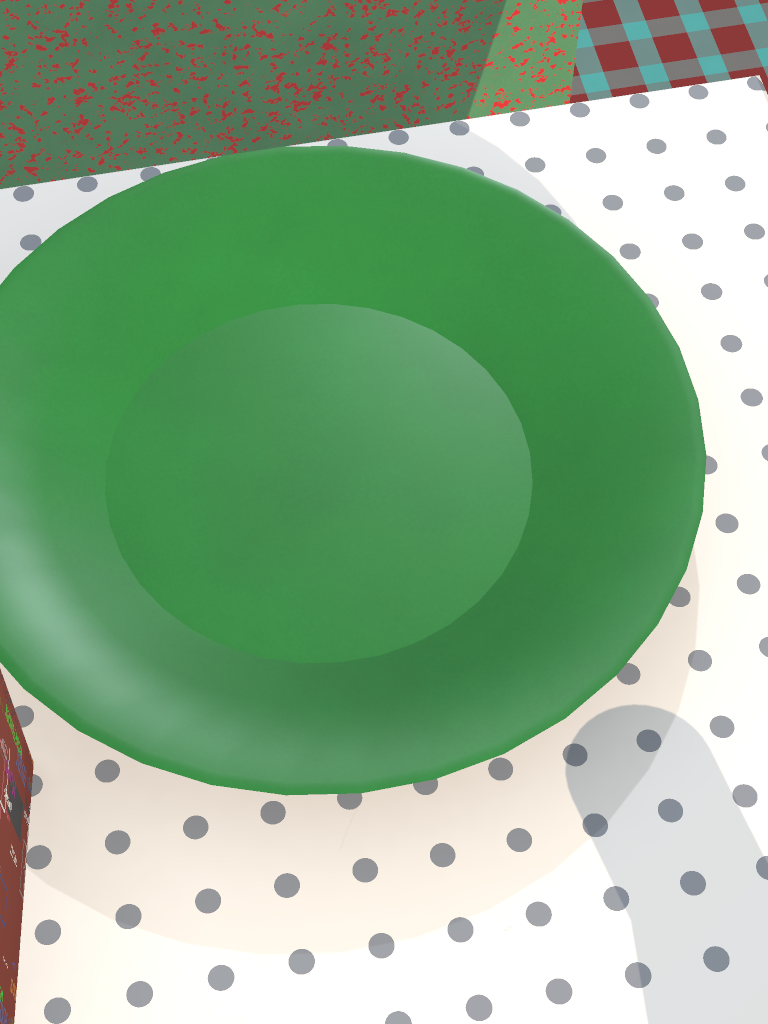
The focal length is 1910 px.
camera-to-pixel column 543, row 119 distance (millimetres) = 532
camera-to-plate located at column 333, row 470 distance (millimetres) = 465
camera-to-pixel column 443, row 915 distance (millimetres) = 410
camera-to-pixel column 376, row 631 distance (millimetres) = 442
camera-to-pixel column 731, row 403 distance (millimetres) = 482
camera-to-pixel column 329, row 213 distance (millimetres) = 496
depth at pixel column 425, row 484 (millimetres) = 463
